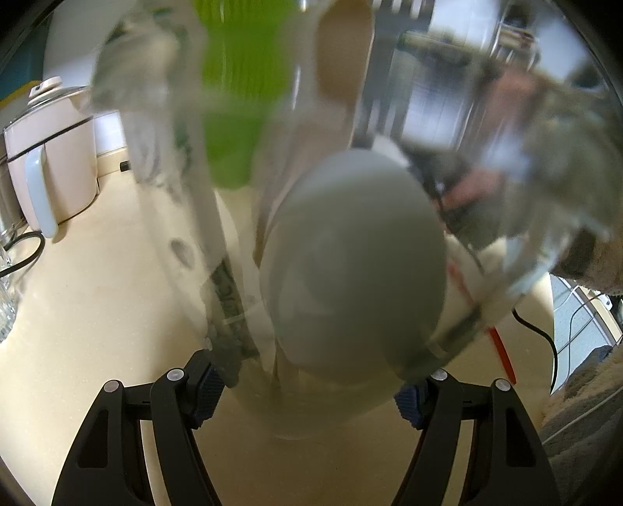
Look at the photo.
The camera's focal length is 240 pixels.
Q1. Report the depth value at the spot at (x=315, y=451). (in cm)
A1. 10.6 cm

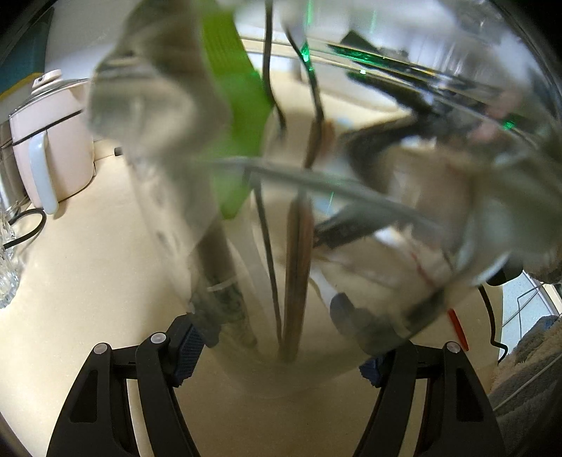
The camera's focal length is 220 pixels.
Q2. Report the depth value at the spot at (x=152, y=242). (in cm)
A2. 19.8 cm

